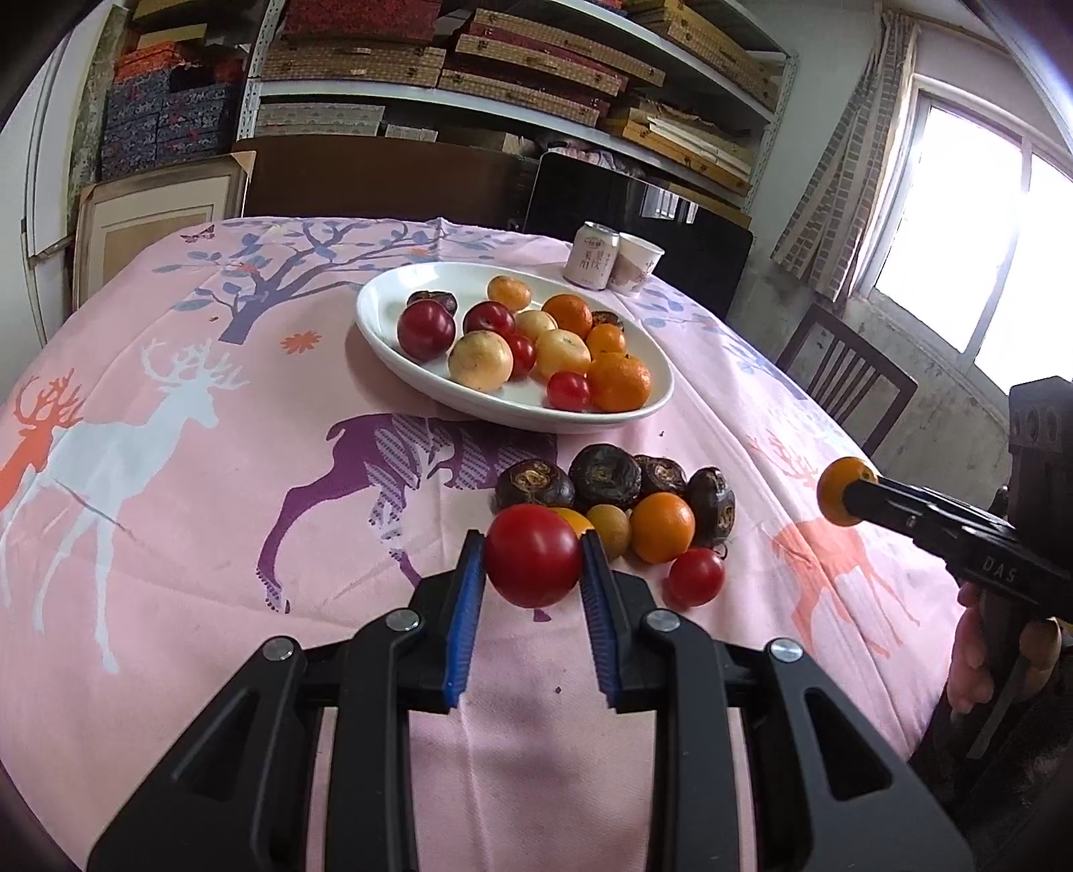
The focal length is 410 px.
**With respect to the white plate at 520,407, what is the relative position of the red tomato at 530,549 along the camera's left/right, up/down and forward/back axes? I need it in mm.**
6 millimeters to the right, 47 millimeters down, 109 millimeters back

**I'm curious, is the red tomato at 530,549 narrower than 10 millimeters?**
nope

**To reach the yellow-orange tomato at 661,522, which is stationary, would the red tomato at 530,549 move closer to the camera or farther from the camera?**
farther

